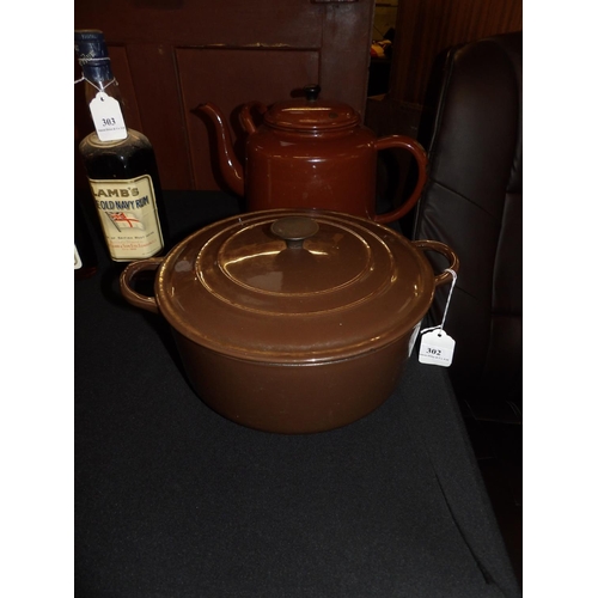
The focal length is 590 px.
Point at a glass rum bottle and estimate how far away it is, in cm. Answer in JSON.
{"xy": [119, 162], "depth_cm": 70.0}
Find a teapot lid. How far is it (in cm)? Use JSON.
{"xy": [311, 114], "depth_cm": 75.7}
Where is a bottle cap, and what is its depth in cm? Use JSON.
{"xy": [92, 54], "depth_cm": 64.3}
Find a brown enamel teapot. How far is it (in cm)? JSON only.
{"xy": [310, 157], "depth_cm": 73.1}
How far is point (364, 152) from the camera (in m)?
0.757
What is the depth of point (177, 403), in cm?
66.3
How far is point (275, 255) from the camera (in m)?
0.581
